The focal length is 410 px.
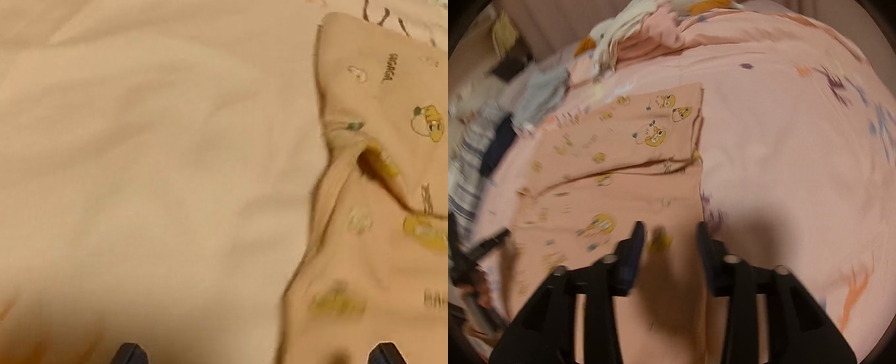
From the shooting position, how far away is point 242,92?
0.21m

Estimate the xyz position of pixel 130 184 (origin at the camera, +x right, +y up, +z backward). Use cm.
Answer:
(-3.8, 0.0, -16.5)

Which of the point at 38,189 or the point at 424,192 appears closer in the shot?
the point at 38,189

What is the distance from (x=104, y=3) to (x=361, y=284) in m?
0.22

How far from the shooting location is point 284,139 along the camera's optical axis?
19.9cm

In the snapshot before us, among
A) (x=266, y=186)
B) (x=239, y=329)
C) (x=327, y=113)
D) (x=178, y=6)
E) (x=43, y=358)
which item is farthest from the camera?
(x=178, y=6)

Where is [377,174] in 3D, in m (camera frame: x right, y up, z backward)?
(0.076, 0.005, -0.193)

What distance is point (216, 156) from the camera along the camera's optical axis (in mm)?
183

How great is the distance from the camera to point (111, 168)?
16.8 centimetres

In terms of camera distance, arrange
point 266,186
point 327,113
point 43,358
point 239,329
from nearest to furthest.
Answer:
point 43,358
point 239,329
point 266,186
point 327,113

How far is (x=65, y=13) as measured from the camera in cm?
22.7

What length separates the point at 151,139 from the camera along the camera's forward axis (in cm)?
18.1

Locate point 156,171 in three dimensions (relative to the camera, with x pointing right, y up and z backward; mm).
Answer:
(-29, 5, -172)

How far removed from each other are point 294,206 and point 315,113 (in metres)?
0.07

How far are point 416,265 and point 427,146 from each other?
0.08 meters

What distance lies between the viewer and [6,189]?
15.1 cm

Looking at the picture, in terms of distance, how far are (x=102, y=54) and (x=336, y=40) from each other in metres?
0.15

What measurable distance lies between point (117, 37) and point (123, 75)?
0.112 feet

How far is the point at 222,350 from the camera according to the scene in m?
0.13

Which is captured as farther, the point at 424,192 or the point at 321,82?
the point at 321,82

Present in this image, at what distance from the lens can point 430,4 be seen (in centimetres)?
40.6

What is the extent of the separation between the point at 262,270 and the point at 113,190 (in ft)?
0.22

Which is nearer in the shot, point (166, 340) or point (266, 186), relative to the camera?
point (166, 340)
